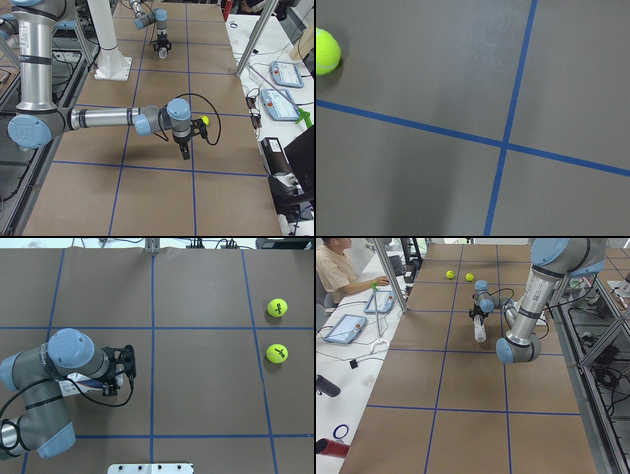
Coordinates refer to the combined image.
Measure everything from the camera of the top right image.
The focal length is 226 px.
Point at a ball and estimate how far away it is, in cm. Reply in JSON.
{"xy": [325, 50], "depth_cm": 31.7}
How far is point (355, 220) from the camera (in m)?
0.339
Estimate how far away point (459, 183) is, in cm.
35.4
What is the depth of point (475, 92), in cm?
37.5
